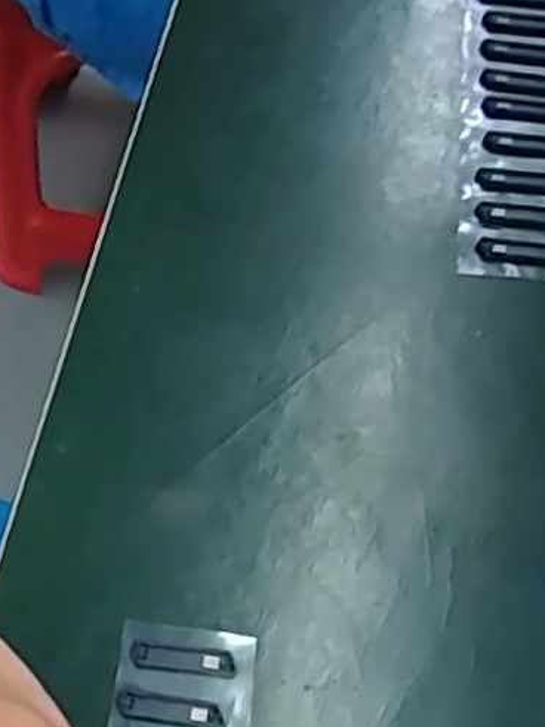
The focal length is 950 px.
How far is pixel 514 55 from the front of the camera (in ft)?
1.15

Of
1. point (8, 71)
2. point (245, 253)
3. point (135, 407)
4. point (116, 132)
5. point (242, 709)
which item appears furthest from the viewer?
point (116, 132)

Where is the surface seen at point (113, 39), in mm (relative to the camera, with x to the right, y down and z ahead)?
(-128, -255, 773)

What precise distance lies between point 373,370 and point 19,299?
994 millimetres

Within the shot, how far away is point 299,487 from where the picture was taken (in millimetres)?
263

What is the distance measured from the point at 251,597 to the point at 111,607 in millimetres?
37

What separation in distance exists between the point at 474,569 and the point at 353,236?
11.2 centimetres

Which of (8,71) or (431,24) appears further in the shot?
(8,71)

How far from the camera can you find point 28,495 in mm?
255

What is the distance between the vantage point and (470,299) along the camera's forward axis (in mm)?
302

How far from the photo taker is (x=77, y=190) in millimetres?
1352

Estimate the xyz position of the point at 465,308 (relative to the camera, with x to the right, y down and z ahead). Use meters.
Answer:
(0.059, -0.016, 0.301)

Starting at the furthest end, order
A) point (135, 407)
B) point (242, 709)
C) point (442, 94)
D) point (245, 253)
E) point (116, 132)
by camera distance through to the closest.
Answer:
point (116, 132) > point (442, 94) > point (245, 253) > point (135, 407) > point (242, 709)

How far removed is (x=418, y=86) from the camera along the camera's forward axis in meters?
0.34

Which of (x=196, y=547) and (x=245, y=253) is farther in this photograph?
(x=245, y=253)

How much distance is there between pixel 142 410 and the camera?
27.2 cm

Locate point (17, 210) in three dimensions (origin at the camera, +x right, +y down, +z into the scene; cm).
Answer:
(-29.4, -17.4, 108.7)

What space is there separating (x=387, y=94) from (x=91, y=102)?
1120 millimetres

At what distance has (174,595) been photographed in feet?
0.80

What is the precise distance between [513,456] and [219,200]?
0.13 metres

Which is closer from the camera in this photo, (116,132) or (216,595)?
(216,595)

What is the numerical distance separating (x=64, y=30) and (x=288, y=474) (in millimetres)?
648

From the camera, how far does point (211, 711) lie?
23.1 centimetres
